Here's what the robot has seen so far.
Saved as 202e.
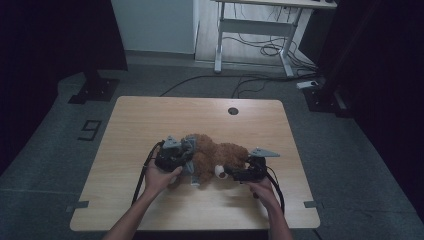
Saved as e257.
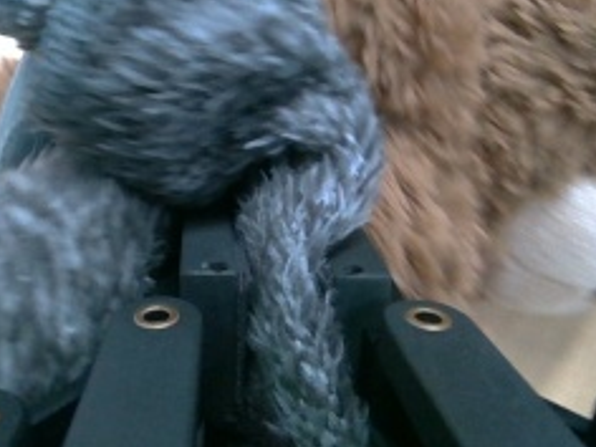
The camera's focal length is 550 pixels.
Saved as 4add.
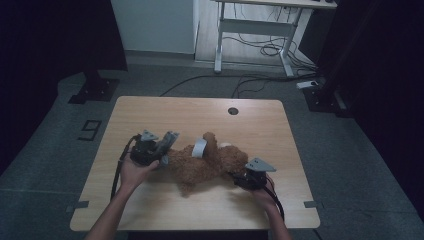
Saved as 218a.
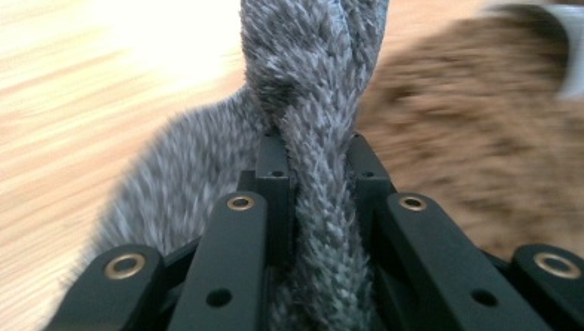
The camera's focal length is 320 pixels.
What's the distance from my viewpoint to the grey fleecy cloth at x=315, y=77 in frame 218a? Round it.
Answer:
about 9 centimetres
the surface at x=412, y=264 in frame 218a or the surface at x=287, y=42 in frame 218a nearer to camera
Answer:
the surface at x=412, y=264 in frame 218a
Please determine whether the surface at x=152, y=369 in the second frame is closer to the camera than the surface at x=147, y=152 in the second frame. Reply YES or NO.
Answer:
YES
